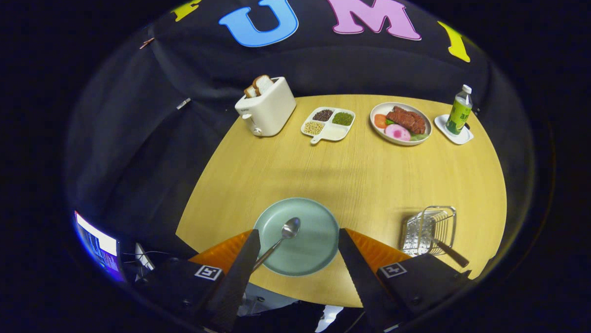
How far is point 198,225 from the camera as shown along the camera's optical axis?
0.428 m

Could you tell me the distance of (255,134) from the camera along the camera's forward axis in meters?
0.584

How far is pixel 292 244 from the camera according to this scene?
31.7 cm

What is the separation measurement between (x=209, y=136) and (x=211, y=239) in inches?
33.24

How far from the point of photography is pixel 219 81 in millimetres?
705

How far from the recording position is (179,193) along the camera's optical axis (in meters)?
0.829

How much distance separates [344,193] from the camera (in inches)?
14.20

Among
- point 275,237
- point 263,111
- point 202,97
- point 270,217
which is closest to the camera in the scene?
point 275,237

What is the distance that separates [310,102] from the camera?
656mm

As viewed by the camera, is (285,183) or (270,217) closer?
(270,217)

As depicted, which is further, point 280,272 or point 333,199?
point 333,199

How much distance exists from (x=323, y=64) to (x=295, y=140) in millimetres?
405

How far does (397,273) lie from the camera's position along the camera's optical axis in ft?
0.177

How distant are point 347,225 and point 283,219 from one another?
0.147 metres

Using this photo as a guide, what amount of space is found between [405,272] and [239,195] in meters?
0.460

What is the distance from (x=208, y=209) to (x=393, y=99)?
83.6cm

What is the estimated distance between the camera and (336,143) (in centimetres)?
46.0

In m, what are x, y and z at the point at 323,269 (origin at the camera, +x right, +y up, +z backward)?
(0.052, -0.229, -0.249)

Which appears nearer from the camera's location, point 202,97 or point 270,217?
point 270,217

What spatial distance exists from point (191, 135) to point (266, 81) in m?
0.689

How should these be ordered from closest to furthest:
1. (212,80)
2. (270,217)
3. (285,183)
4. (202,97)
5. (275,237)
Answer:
(275,237), (270,217), (285,183), (212,80), (202,97)

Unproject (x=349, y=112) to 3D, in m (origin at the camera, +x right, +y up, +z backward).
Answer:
(0.186, 0.217, -0.516)

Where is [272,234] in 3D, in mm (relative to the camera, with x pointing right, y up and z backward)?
(-55, -182, -342)
